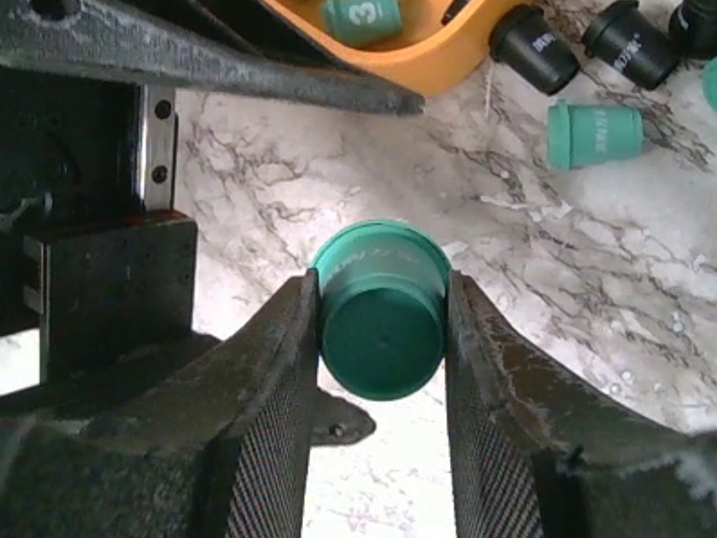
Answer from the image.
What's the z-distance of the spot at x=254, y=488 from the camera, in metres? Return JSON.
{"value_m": 0.076}
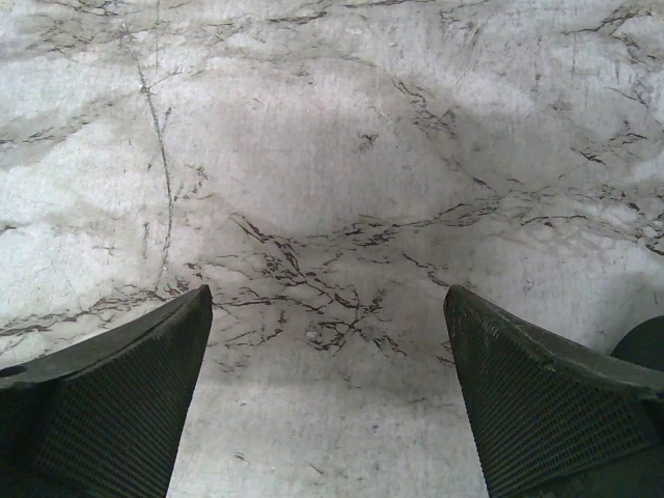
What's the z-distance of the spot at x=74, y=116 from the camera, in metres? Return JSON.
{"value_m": 0.204}
